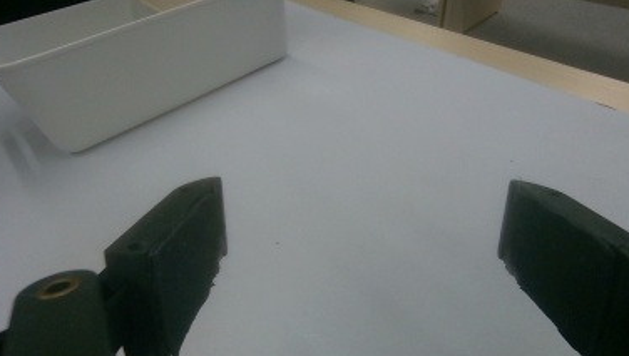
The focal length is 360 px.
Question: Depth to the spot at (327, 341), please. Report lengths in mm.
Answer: Roughly 202 millimeters

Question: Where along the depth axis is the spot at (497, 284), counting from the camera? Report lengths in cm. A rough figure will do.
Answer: Roughly 21 centimeters

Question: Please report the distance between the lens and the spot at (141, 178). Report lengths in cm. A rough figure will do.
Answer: Roughly 31 centimeters

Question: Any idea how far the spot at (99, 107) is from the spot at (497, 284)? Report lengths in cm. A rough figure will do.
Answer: Roughly 35 centimeters

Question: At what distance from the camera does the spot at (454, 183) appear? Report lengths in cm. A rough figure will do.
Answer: Roughly 27 centimeters

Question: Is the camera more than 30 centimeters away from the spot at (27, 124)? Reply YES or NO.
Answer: YES

